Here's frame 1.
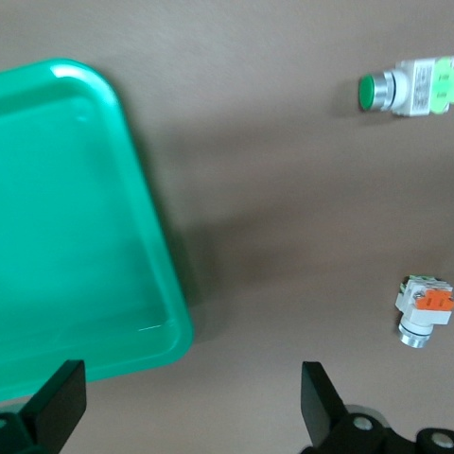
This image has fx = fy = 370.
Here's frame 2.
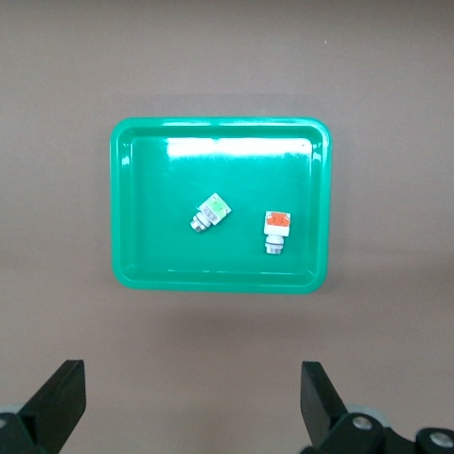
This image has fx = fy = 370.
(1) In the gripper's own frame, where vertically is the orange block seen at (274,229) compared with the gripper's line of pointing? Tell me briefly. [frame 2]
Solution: 31 mm up relative to the gripper axis.
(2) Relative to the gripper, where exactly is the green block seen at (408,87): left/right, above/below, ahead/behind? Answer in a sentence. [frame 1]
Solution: The move is 146 mm right, 156 mm up and 109 mm forward.
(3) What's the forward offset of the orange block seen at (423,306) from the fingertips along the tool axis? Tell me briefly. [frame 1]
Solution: Around 158 mm to go.
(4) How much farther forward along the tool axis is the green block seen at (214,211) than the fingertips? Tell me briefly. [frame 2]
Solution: Approx. 399 mm.
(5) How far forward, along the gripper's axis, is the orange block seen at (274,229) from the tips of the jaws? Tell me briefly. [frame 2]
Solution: 391 mm forward.
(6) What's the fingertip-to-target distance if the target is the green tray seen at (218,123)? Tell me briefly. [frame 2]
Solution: 440 mm in a straight line.
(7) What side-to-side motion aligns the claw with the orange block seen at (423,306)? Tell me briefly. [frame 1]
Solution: Close to 192 mm right.
